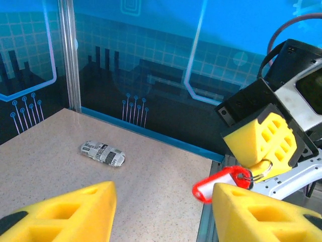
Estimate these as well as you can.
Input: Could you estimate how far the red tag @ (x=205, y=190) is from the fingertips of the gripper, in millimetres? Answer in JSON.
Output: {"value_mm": 75}
